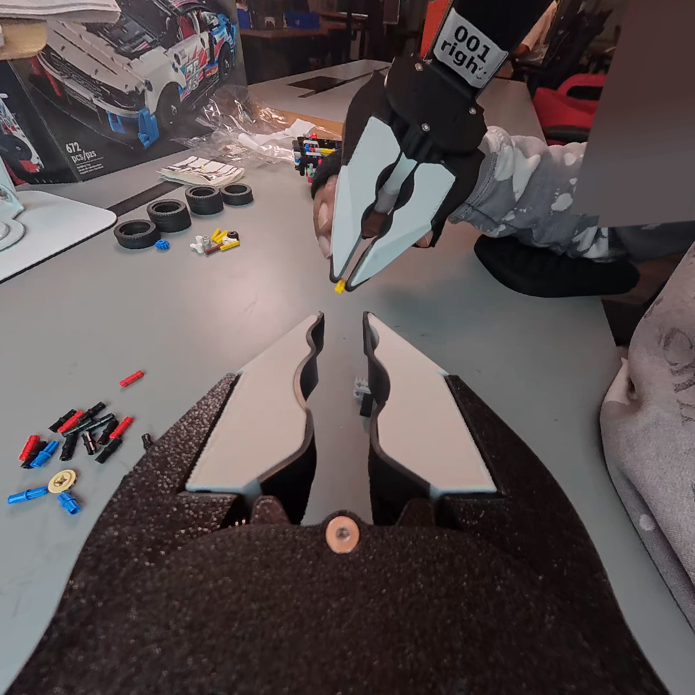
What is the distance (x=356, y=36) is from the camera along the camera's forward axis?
344.7cm

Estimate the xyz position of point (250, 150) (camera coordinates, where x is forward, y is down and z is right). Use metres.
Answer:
(0.503, -0.340, -0.168)

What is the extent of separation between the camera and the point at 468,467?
0.222 ft

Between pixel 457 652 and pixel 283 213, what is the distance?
448mm

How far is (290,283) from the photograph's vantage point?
0.310 meters

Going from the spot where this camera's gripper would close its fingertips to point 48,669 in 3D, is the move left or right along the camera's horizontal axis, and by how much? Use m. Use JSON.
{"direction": "left", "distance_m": 0.042}

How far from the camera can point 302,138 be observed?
437mm

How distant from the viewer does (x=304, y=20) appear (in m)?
2.764

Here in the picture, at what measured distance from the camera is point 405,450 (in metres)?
0.072

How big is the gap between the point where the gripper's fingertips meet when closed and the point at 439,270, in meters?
0.236

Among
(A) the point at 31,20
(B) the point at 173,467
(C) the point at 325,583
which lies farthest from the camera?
(A) the point at 31,20

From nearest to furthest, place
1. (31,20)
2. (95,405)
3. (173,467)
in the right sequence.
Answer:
(173,467) < (95,405) < (31,20)

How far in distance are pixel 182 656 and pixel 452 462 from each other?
57 millimetres

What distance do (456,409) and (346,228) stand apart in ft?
0.389

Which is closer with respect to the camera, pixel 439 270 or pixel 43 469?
pixel 43 469

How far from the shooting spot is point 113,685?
0.121 feet

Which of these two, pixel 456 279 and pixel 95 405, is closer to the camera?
pixel 95 405

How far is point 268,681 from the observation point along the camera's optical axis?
1.47 inches

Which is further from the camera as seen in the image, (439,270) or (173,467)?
(439,270)

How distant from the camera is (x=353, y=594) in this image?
0.146 feet

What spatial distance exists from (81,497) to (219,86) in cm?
68.6

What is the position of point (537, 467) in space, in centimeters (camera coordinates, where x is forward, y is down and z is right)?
(6.8, 2.8, 4.4)

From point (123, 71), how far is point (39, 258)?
32.0 centimetres

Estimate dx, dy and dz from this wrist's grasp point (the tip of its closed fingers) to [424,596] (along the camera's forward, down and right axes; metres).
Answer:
(-0.108, 0.053, 0.012)

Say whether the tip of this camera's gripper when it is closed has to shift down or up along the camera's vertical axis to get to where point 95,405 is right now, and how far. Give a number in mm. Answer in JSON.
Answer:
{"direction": "down", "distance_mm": 55}

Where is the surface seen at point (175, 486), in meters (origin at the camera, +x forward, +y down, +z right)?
(0.063, 0.030, -0.037)

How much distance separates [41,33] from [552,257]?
0.568 m
